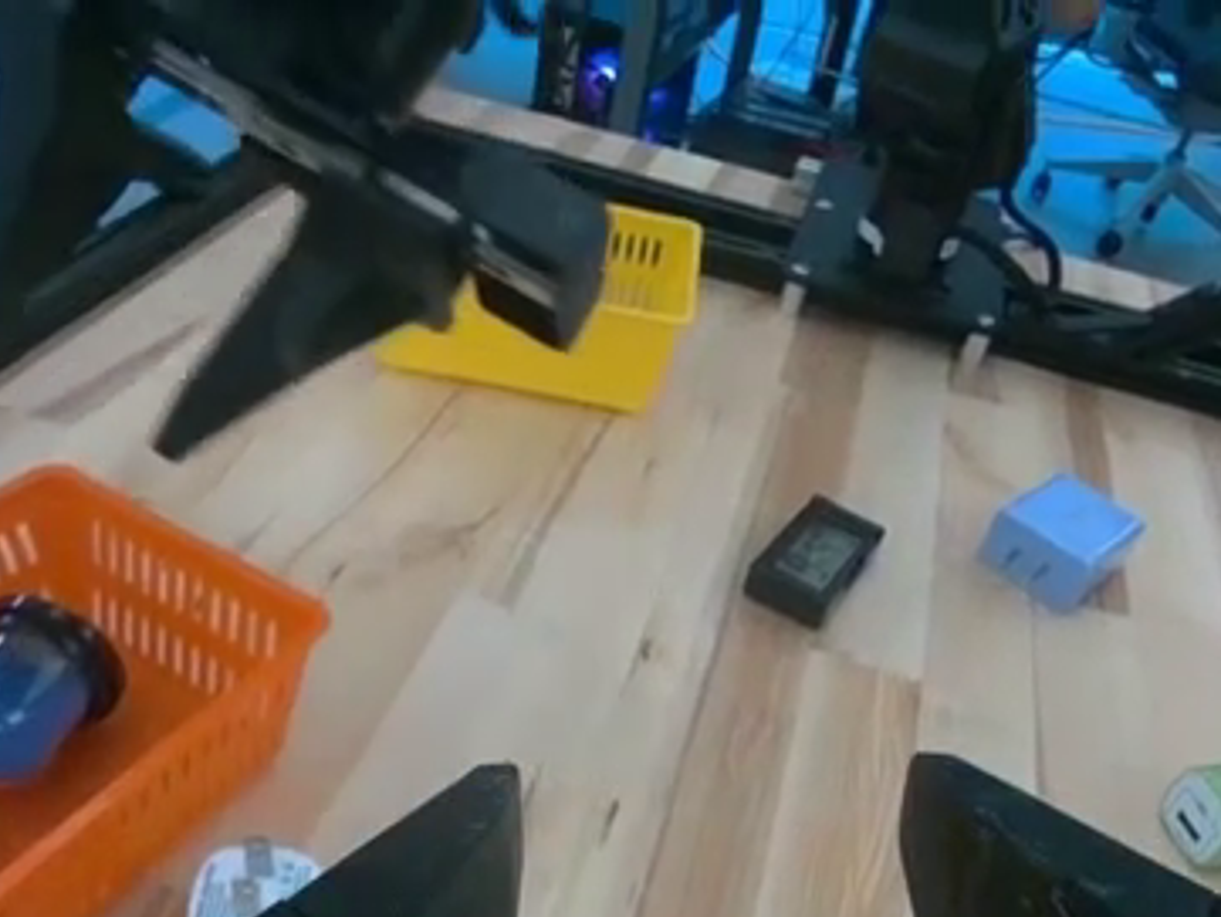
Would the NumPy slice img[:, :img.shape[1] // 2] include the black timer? no
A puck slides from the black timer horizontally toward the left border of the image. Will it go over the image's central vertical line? yes
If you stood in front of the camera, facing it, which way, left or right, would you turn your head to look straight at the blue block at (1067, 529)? left
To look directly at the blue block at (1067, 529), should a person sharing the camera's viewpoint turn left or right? right
